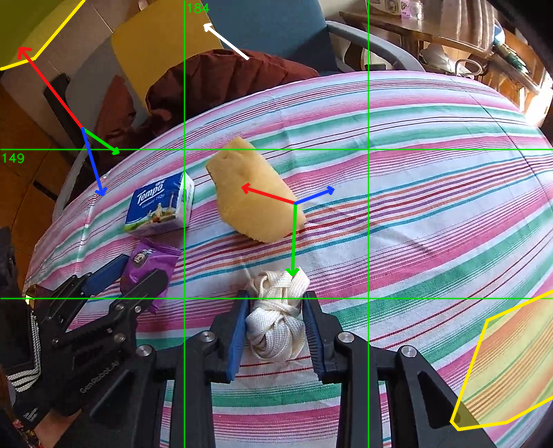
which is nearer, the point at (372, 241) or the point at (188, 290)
The point at (372, 241).
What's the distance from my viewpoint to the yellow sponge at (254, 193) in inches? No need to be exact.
4 inches.
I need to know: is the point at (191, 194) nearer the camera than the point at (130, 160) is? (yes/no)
Yes.
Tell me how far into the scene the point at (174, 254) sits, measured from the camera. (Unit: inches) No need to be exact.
6 inches.
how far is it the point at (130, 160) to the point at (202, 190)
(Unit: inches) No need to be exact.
8 inches.
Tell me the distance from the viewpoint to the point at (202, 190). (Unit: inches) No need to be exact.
8 inches.
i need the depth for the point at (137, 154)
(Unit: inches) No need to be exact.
11 inches.
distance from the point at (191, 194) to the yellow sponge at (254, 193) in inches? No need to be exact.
5 inches.
